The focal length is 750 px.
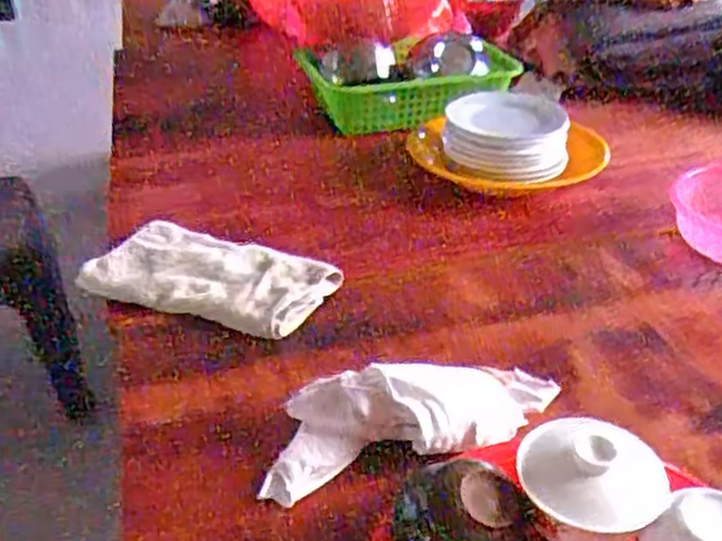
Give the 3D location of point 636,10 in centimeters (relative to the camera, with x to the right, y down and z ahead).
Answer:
(43.6, -41.2, 119.3)

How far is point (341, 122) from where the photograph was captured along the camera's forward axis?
105.5 centimetres

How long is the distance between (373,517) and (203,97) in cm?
75.7

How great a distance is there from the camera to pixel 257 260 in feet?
2.522

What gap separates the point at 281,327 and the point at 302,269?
82 mm

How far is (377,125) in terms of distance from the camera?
3.448 ft

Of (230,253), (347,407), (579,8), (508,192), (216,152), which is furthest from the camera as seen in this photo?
(579,8)

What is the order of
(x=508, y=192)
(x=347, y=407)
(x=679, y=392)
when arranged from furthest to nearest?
(x=508, y=192)
(x=679, y=392)
(x=347, y=407)

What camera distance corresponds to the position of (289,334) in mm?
674

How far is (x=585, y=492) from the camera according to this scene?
1.397 feet

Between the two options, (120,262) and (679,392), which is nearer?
(679,392)

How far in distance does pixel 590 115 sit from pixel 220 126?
560 millimetres

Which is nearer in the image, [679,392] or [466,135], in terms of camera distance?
[679,392]

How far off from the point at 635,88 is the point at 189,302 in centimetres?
83.6

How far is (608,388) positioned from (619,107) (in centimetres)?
71.8

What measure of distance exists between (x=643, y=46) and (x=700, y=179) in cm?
44.4

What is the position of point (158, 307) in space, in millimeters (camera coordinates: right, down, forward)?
(-191, 36, 713)

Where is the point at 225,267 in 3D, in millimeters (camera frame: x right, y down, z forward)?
(-133, -2, 745)

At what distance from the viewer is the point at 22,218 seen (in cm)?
116.1

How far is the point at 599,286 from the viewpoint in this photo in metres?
0.723

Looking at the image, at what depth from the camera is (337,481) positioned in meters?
0.522

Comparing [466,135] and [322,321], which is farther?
[466,135]

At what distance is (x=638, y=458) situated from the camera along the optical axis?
452 millimetres
